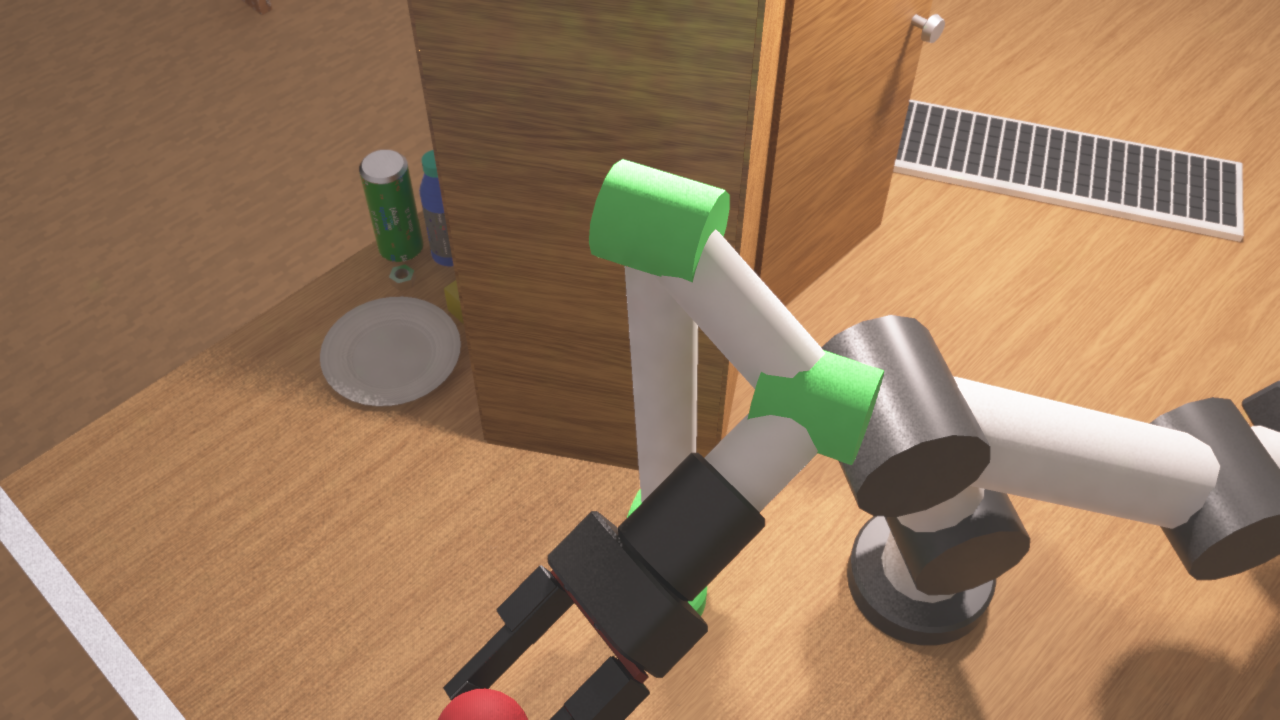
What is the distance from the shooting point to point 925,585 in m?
1.018

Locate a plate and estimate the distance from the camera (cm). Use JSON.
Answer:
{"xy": [390, 351], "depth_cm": 131.4}

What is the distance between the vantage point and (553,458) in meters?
1.234

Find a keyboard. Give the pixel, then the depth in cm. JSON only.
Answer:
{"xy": [1073, 169], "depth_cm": 147.8}

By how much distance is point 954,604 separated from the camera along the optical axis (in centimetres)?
109.6

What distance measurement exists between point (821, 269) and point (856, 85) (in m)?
0.264

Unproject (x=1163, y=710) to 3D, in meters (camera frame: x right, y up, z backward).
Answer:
(0.468, -0.313, -1.072)

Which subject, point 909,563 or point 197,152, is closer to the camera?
point 909,563

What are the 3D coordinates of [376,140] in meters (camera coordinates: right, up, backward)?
(-0.641, 0.534, -2.917)

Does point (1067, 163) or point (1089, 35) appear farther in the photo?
point (1089, 35)

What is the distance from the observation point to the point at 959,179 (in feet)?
4.839

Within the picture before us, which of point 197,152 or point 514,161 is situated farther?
point 197,152

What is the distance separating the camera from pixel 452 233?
998 millimetres

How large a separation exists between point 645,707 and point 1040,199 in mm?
802

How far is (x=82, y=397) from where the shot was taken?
8.002ft

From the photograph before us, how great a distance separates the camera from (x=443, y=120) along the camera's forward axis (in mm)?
900

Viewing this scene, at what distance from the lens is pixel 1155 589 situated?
1.145 metres

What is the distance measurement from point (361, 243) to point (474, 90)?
190.6cm

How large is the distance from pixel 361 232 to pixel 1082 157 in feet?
5.617
